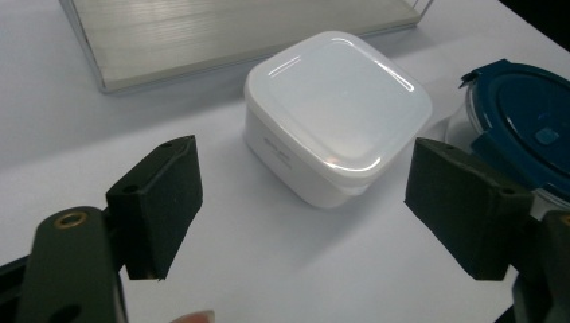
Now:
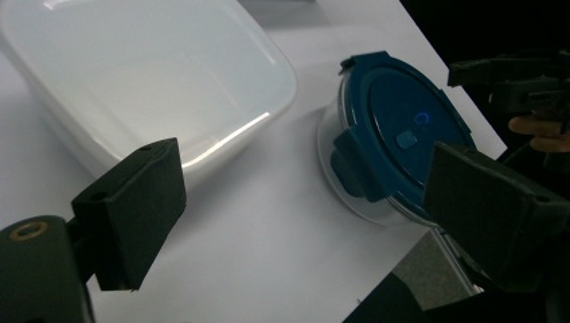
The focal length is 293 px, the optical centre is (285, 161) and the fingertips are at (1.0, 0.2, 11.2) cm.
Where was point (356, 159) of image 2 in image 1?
[497, 158]
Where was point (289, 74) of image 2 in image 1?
[425, 95]
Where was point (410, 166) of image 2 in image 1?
[556, 159]
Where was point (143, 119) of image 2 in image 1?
[330, 137]
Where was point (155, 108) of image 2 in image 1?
[335, 130]
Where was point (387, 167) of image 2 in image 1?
[531, 162]
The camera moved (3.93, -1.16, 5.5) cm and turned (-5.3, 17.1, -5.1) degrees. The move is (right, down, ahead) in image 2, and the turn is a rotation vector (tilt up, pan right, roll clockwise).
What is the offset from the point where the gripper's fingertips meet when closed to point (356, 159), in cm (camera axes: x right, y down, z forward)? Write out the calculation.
In image 1: (497, 158)
Lens distortion: small
Without the rotation = (497, 158) rotated by (5.3, -17.1, 5.1) degrees = (386, 146)
Shift in x = 386 - 356 = 30 px
Pixels from centre = 386 - 285 = 101 px
Depth = (focal length · move right - pixels from centre · move ahead) / shift = (293 · 3.93 - 101 · 5.5) / 30 = (1151.49 - 555.5) / 30 = 595.99 / 30 = 19.9 cm
Right of the camera = (x - centre x) · depth / focal length = (356 - 285) · 19.9 / 293 = 4.8 cm
Down from the camera = (y - centre y) · depth / focal length = (159 - 161) · 19.9 / 293 = -0.1 cm
From the fingertips = (right, down, depth) - fingertips = (4.8, -0.1, 19.9) - (1.0, 0.2, 11.2) = (3.8, -0.3, 8.7) cm
Between the fingers? no
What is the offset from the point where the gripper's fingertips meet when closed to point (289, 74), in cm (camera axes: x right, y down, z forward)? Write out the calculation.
In image 1: (425, 95)
Lens distortion: small
Without the rotation = (425, 95) rotated by (5.3, -17.1, 5.1) degrees = (336, 81)
Shift in x = 336 - 289 = 47 px
Pixels from centre = 336 - 285 = 51 px
Depth = (focal length · move right - pixels from centre · move ahead) / shift = (293 · 3.93 - 51 · 5.5) / 47 = (1151.49 - 280.5) / 47 = 870.99 / 47 = 18.5 cm
Right of the camera = (x - centre x) · depth / focal length = (289 - 285) · 18.5 / 293 = 0.3 cm
Down from the camera = (y - centre y) · depth / focal length = (74 - 161) · 18.5 / 293 = -5.5 cm
From the fingertips = (right, down, depth) - fingertips = (0.3, -5.5, 18.5) - (1.0, 0.2, 11.2) = (-0.7, -5.7, 7.3) cm
Between the fingers? no
